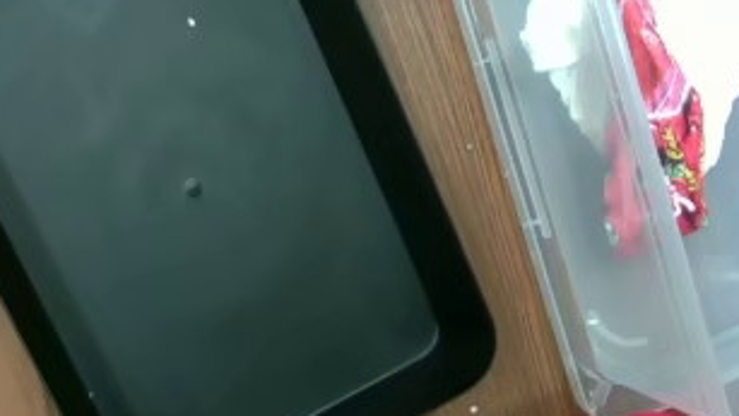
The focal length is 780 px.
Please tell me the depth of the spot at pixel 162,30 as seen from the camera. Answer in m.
0.349 m

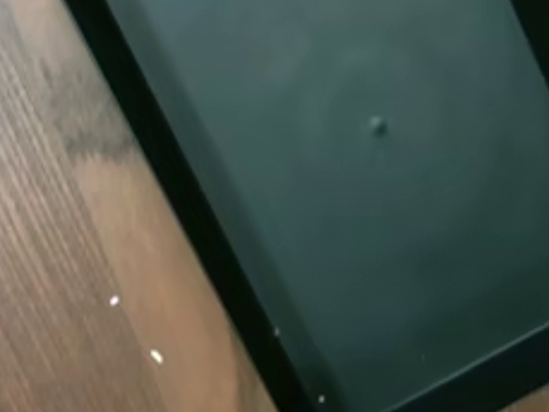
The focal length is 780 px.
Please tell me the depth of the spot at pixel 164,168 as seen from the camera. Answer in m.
0.350 m

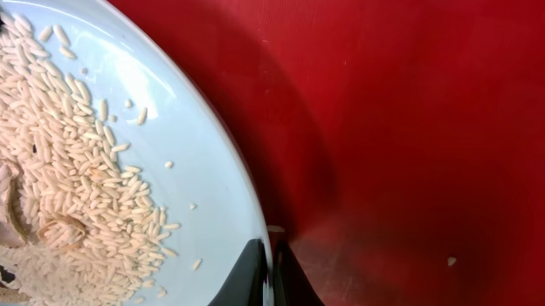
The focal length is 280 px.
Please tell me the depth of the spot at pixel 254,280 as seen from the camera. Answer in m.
0.066 m

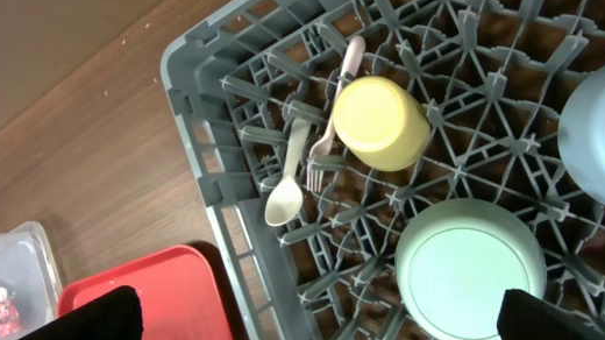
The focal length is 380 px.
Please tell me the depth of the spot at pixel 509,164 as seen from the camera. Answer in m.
0.326 m

